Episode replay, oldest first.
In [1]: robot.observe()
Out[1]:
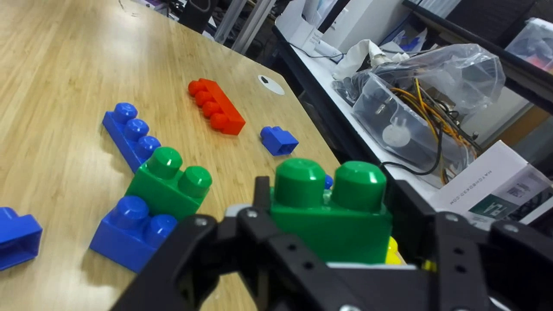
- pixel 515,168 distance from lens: 597 mm.
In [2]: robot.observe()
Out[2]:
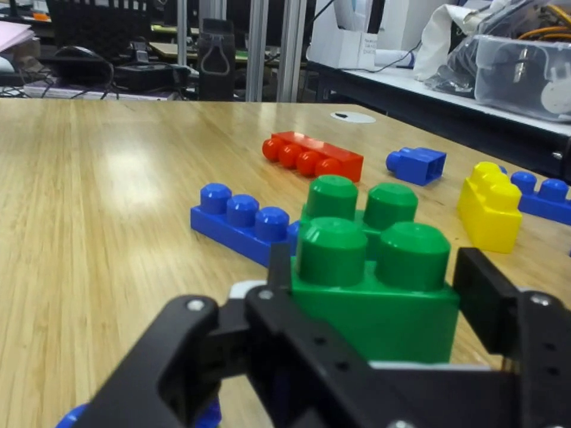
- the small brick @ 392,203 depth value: 194 mm.
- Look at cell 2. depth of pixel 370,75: 1334 mm.
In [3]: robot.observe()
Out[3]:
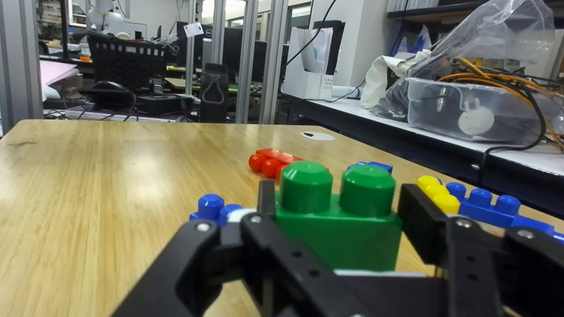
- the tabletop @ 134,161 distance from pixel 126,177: 71 mm.
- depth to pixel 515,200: 438 mm.
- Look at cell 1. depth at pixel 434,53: 965 mm.
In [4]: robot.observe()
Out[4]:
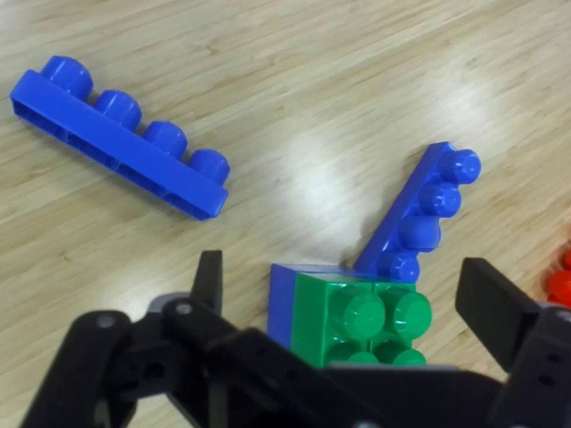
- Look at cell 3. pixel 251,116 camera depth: 1262 mm.
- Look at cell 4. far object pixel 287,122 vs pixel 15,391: Pixel 287,122.
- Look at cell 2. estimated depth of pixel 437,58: 1254 mm.
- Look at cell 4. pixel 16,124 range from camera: 245 mm.
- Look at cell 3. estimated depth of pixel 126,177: 462 mm.
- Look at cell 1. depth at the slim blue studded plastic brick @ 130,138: 380 mm.
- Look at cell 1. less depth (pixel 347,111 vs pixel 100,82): Pixel 100,82.
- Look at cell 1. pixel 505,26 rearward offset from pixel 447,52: 355 mm.
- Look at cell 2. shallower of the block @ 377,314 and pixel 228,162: The block @ 377,314.
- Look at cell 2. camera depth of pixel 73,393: 212 mm.
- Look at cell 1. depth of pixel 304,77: 1238 mm.
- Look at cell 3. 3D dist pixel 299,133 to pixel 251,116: 435 mm.
